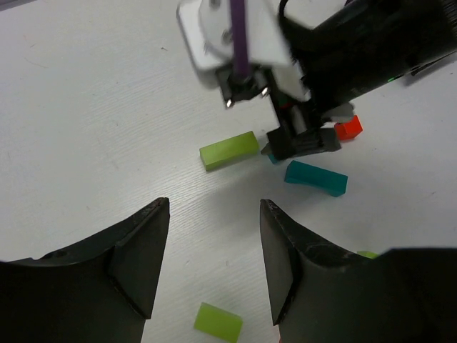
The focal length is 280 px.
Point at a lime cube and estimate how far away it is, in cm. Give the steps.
Position in the image: (218, 321)
Opposite edges: (197, 315), (240, 331)
Apparent span = √((240 − 197)² + (331 − 315)²) = 46 px
Actual span ≈ 5.1 cm
Distance from the camera = focal length × actual span ÷ apparent span = 280 × 5.1 ÷ 46 = 31.0 cm
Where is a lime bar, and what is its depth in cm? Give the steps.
Position in the image: (229, 150)
Opposite edges: (202, 161), (257, 141)
Apparent span = √((257 − 202)² + (161 − 141)²) = 59 px
Actual span ≈ 7.7 cm
Distance from the camera = focal length × actual span ÷ apparent span = 280 × 7.7 ÷ 59 = 36.5 cm
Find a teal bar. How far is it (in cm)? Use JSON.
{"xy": [316, 178], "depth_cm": 35.9}
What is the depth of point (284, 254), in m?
0.08
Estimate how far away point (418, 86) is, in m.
0.43
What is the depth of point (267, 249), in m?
0.12
